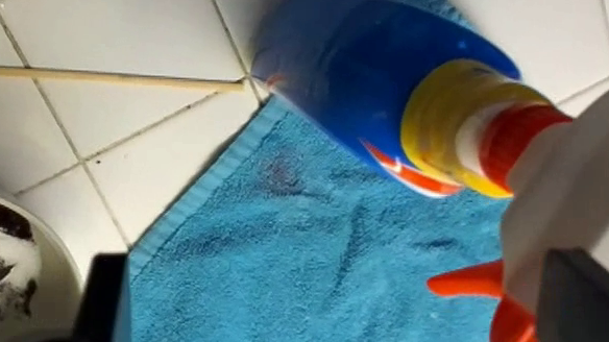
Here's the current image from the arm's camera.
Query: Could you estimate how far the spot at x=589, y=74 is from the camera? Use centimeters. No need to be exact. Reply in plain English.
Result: The spot at x=589, y=74 has a depth from the camera of 53 cm.
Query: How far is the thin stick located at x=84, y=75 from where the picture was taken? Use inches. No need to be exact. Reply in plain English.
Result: The distance from the camera to the thin stick located at x=84, y=75 is 17 in.
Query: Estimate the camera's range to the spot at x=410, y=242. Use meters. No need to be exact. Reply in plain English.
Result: In this image, the depth of the spot at x=410, y=242 is roughly 0.53 m.
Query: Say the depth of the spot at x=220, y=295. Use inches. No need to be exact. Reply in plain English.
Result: In camera coordinates, the spot at x=220, y=295 has a depth of 20 in.
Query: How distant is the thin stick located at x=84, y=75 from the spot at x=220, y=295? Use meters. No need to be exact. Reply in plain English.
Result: The straight-line distance between the spot at x=220, y=295 and the thin stick located at x=84, y=75 is 0.17 m.
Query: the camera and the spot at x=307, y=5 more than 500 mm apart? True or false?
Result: false
